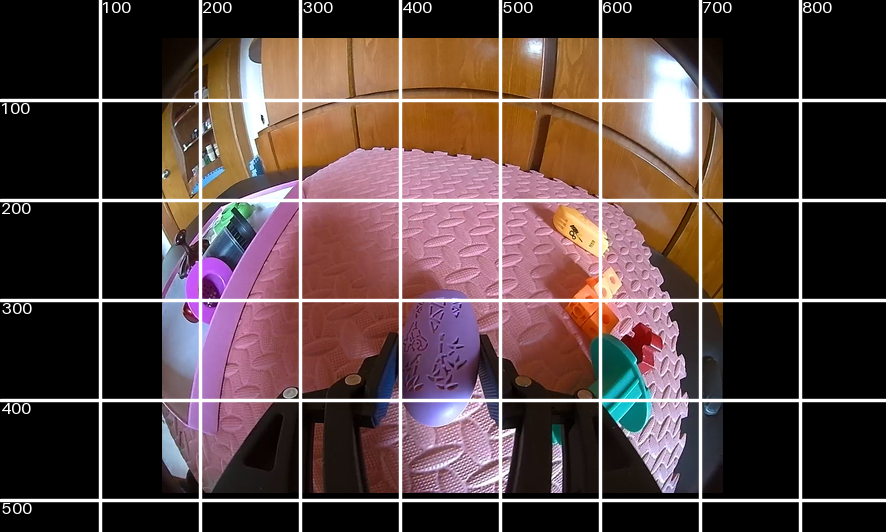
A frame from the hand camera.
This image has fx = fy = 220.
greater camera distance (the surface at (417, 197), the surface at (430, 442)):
The surface at (417, 197)
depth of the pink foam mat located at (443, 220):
0.210 m
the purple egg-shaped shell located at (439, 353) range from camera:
0.095 m
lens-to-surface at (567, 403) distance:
0.063 m
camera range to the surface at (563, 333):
0.134 m
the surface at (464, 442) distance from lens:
0.091 m
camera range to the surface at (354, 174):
0.290 m
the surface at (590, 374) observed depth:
0.113 m
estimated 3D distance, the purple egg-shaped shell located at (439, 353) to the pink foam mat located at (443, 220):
0.149 m
